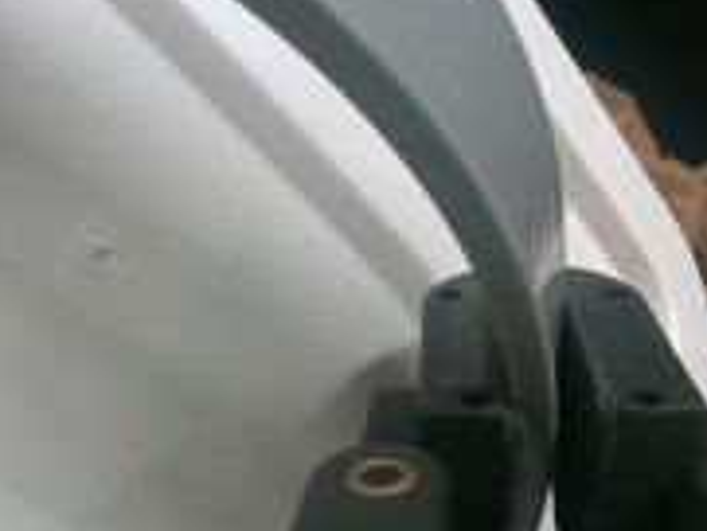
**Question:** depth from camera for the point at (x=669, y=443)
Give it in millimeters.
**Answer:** 74 mm

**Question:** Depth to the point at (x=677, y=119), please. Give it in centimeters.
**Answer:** 136.7 cm

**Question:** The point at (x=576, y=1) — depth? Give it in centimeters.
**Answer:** 139.5 cm

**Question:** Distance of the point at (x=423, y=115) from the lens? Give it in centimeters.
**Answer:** 6.8 cm

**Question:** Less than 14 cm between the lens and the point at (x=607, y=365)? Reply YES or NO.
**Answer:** YES

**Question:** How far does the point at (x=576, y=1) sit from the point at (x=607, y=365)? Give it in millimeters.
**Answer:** 1429 mm

